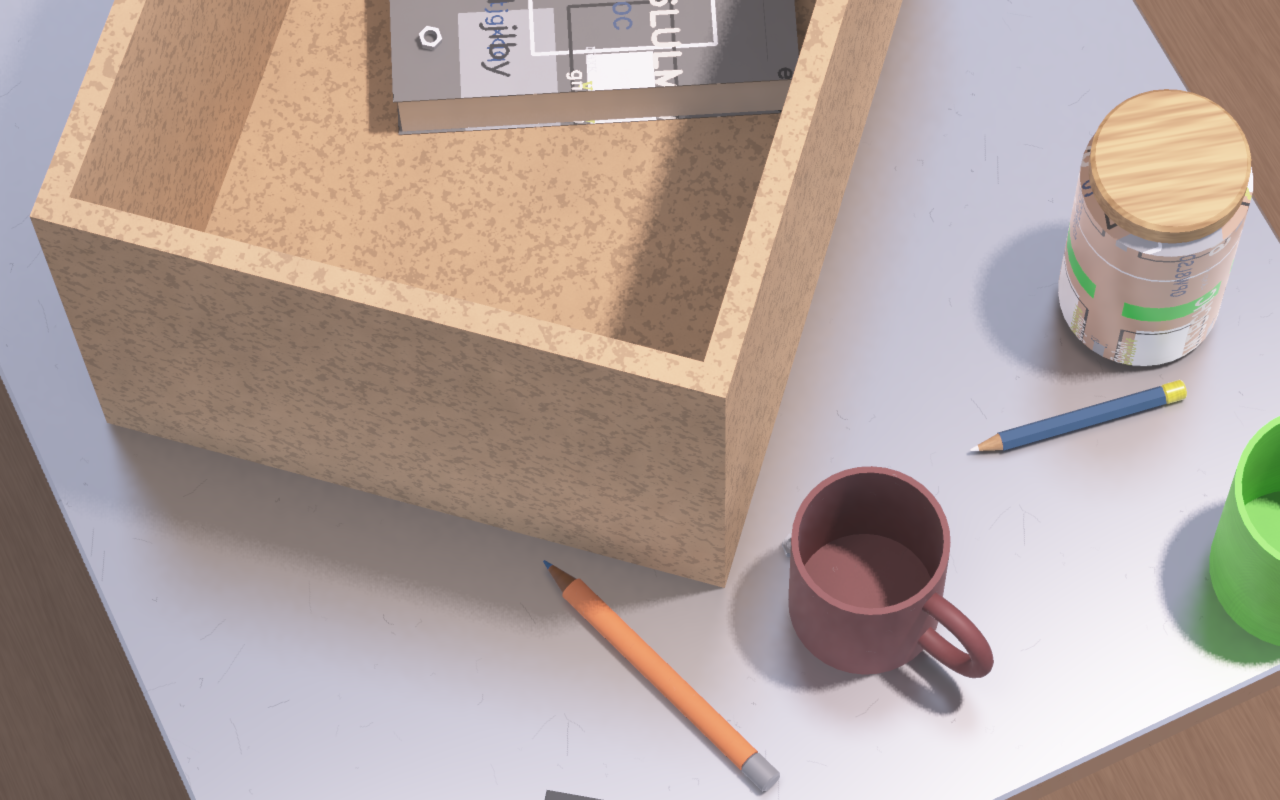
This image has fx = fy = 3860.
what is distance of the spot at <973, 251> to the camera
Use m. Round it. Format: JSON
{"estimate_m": 1.8}
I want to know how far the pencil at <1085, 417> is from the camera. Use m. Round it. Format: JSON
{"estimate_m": 1.8}
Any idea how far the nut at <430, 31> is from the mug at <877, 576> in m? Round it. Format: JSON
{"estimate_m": 0.3}
